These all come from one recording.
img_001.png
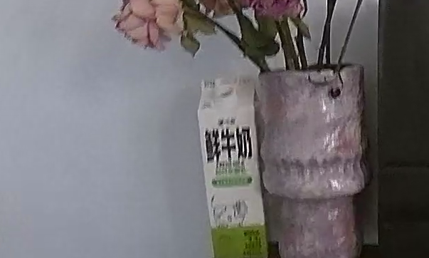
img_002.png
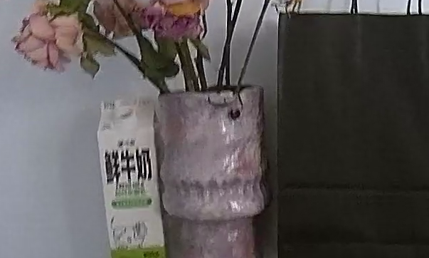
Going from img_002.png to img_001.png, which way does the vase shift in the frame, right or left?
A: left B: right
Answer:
B
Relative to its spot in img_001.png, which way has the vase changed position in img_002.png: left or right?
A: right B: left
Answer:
B
